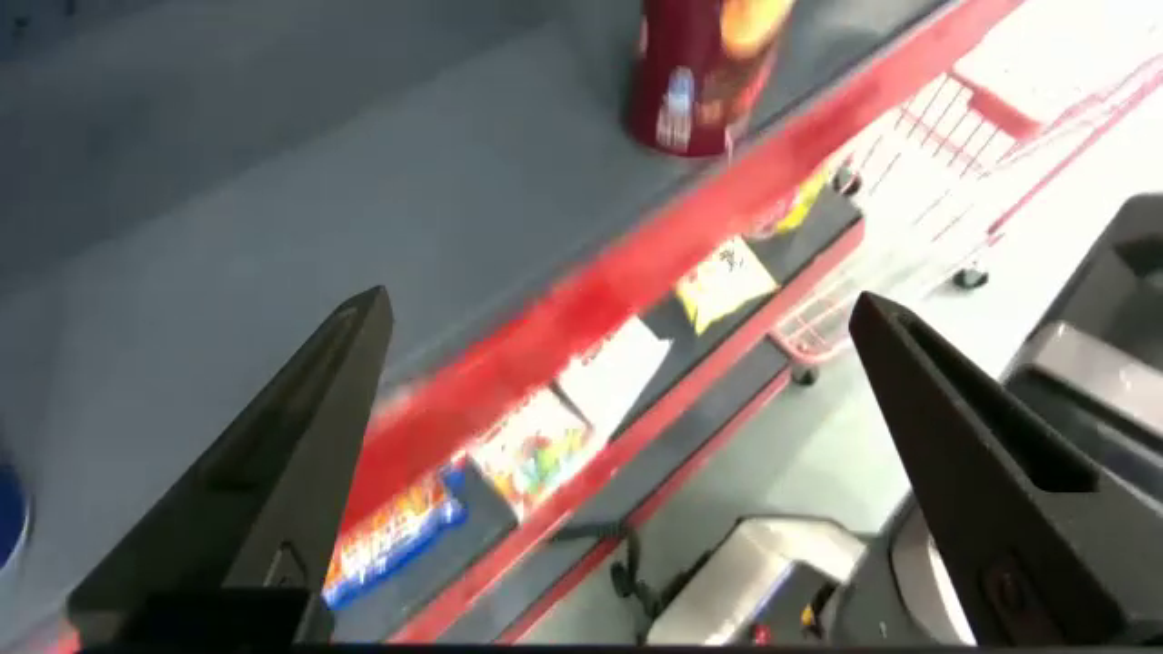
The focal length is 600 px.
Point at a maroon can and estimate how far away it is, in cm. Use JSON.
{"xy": [709, 37], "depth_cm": 24.6}
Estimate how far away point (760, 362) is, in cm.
116.8
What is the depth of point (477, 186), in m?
0.281
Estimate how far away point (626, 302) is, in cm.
28.2
